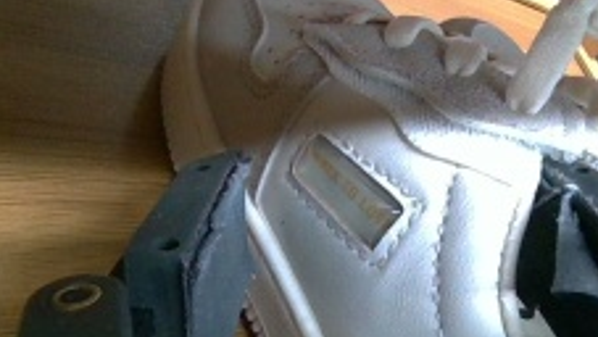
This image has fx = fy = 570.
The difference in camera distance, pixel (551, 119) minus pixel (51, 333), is 0.032 m.
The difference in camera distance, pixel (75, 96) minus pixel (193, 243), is 0.058 m.
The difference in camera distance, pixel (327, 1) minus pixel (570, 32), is 0.045 m.
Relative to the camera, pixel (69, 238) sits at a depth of 0.117 m.
